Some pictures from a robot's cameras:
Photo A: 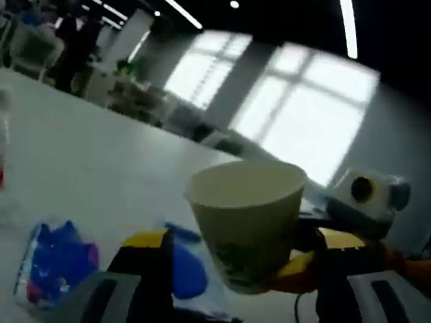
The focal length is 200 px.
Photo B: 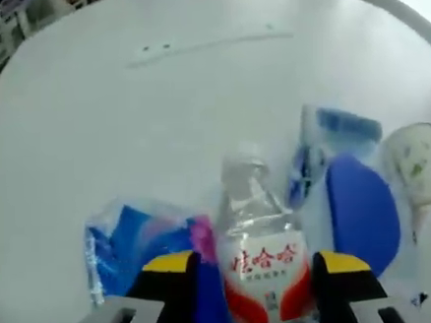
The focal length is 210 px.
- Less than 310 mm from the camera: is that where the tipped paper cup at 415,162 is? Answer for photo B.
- Yes
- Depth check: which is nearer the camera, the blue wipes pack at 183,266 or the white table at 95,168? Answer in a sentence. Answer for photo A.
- The blue wipes pack is closest.
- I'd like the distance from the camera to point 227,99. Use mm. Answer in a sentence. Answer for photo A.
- Point 227,99 sits about 3170 mm away.
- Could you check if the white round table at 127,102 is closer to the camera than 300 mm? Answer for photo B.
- Yes
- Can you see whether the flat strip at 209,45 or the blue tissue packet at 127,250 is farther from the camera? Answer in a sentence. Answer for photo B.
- The flat strip is farther.
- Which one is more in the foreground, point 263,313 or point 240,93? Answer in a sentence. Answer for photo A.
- Pretty sure it's point 263,313.
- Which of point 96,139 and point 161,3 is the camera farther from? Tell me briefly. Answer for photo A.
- Point 161,3.
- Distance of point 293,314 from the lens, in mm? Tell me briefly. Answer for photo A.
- About 282 mm.
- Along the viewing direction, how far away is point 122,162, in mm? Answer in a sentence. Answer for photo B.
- It's about 179 mm away.
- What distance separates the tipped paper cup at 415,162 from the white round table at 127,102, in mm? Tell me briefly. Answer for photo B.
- Close to 309 mm.
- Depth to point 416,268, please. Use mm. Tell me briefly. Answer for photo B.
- About 116 mm.
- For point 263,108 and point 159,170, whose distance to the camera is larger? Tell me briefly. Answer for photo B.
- Farther: point 263,108
